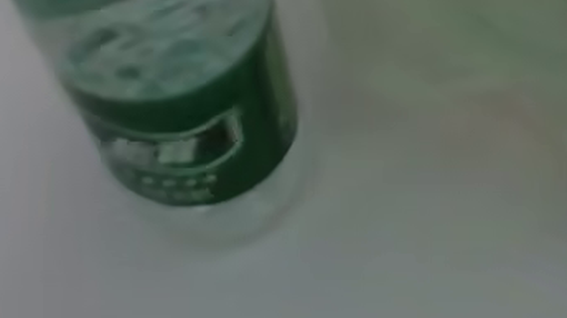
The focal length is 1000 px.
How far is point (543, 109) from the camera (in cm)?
33.0
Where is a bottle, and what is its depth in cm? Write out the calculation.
Position in the image: (170, 70)
Edge pixels: (59, 82), (281, 34)
Apparent size = √((281 − 59)² + (82 − 34)²) = 227 px
Physical size ≈ 5.6 cm
Distance = focal length × physical size / apparent size = 1000 × 5.6 / 227 = 24.7 cm
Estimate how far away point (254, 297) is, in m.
0.30
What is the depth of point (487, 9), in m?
0.34
